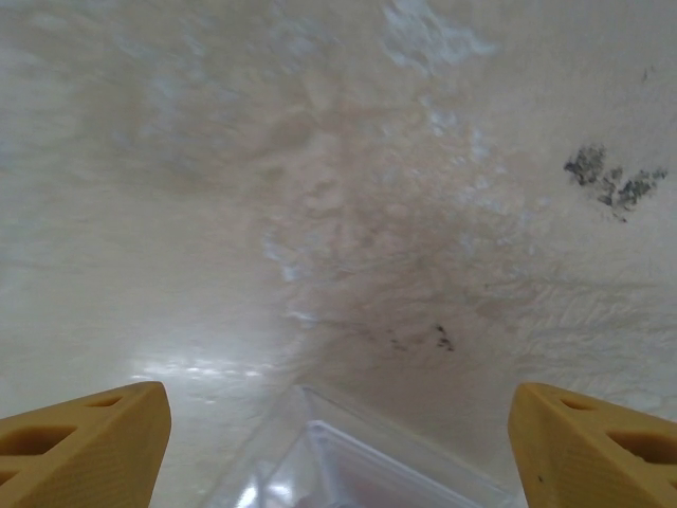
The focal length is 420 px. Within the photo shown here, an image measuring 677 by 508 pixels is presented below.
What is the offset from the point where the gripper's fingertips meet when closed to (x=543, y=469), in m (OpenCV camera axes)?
(0.040, 0.008, -0.014)

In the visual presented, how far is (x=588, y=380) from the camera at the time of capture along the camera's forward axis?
6.07 inches

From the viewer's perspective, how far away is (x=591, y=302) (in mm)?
144

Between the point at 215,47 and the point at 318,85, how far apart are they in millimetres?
31

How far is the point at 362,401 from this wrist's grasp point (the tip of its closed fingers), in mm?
68

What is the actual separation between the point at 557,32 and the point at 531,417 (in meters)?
0.103

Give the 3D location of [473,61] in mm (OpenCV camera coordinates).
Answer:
(39, -54, 119)

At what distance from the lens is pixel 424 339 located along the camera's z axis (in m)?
0.149

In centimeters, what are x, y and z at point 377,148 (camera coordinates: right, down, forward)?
(1.3, -3.1, 12.7)

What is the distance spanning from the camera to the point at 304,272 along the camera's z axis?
140mm

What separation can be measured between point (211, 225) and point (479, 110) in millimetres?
90

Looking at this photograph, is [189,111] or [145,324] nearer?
[189,111]

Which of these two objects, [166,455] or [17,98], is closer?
[17,98]

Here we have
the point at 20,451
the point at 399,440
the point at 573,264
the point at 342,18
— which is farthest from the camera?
the point at 399,440

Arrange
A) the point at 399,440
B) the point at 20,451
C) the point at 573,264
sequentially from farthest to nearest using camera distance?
the point at 399,440
the point at 573,264
the point at 20,451

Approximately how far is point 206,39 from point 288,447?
5.75 inches

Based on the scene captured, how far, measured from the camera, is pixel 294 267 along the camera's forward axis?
0.457 ft

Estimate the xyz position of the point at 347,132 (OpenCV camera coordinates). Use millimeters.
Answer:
(3, -36, 125)

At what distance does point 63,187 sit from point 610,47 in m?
0.169

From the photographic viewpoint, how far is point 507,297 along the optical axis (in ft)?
0.470

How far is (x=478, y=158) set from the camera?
128 mm

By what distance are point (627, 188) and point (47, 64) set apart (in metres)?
0.179

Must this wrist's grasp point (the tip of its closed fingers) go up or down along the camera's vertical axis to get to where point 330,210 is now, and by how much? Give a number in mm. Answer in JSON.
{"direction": "up", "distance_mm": 47}

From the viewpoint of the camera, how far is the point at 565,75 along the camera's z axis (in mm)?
120

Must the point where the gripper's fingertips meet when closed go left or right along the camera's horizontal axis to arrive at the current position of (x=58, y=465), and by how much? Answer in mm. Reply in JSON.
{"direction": "left", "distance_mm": 42}

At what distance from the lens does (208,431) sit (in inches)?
6.37
